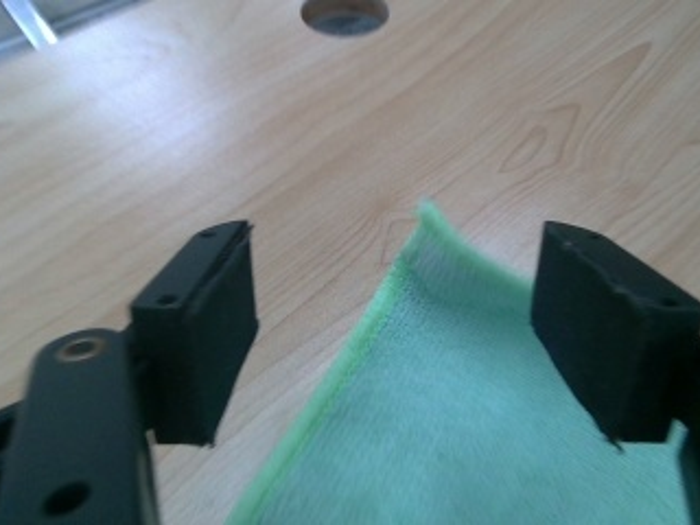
the point at <499, 493> z-depth ... 13.4 centimetres.
the point at <537, 29> vs the point at <526, 241> closest ... The point at <526, 241>.
the point at <27, 366> z distance from camera ... 15.8 centimetres.
the point at <368, 353> depth value ... 15.8 centimetres.
the point at <261, 173> range from camera ... 20.1 centimetres.
the point at <526, 241> → the point at <27, 366> length ... 17.9 centimetres.
d(the point at <499, 493>, the point at <20, 217>) ... 20.0 centimetres.
the point at <20, 217> distance from lens ... 19.0 centimetres.
